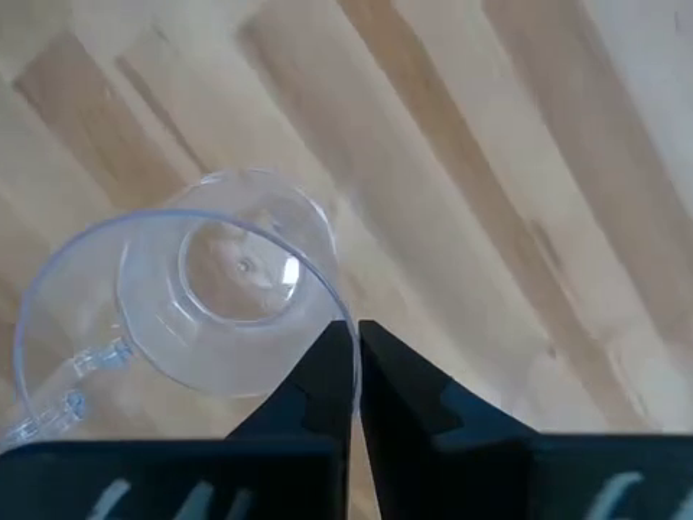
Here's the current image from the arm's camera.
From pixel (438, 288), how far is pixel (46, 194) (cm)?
19.8cm

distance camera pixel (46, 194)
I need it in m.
0.217m

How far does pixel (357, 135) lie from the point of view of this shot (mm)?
210mm

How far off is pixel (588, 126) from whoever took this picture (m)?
0.210m

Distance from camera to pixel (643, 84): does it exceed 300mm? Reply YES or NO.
NO

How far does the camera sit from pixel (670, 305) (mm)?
245mm

